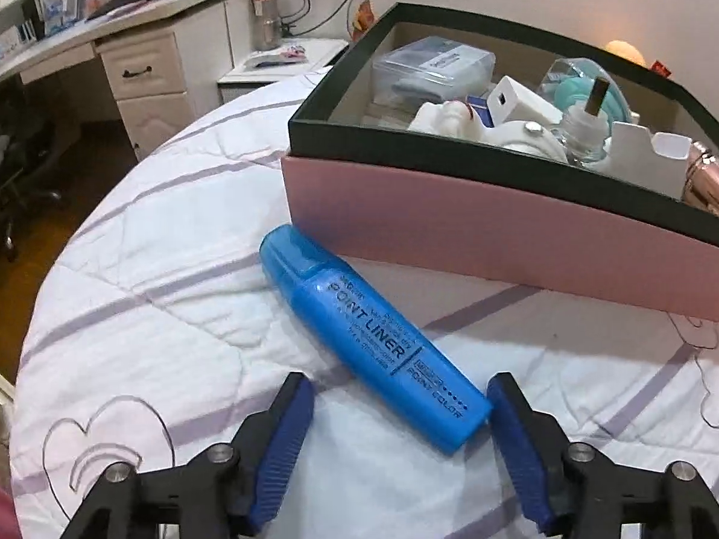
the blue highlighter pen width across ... 2.4 centimeters.
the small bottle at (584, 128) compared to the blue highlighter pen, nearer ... The blue highlighter pen.
